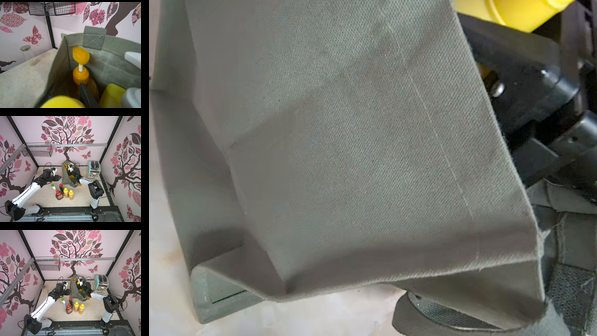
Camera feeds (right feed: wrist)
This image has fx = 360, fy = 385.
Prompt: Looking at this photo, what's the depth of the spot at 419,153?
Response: Roughly 0.114 metres.

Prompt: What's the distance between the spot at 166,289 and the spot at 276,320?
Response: Roughly 0.092 metres.

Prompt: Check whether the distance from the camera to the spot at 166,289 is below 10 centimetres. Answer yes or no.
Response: No.

